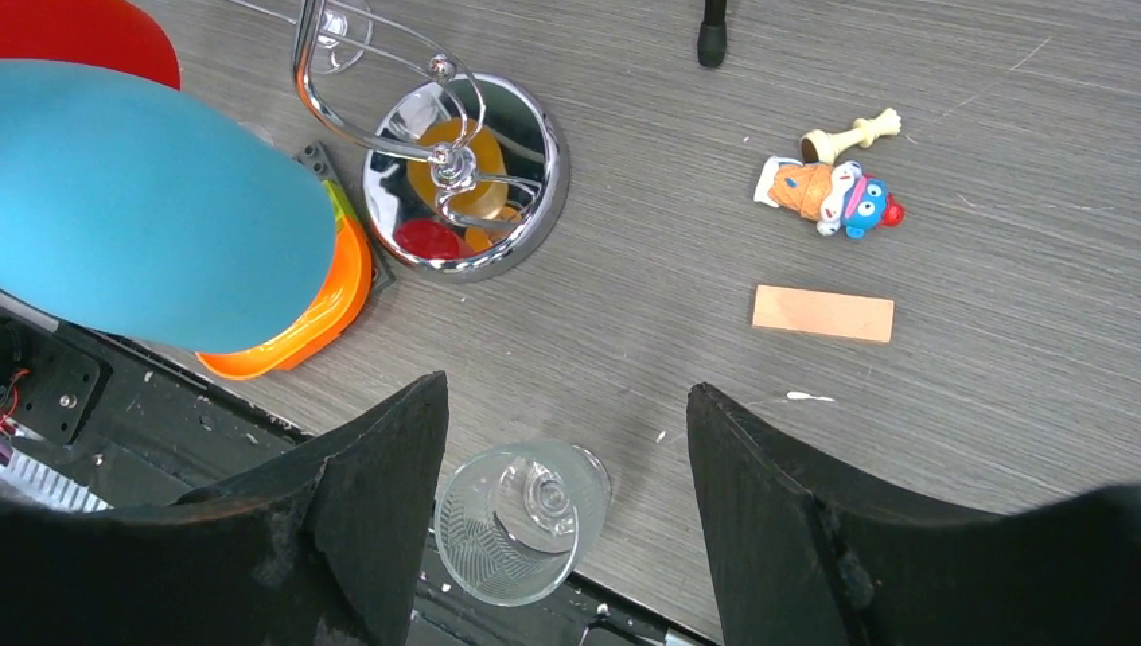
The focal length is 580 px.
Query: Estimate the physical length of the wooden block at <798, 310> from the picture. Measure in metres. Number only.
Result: 0.075
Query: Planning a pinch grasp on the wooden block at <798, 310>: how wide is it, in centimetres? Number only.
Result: 2.5
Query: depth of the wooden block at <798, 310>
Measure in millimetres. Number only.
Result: 335
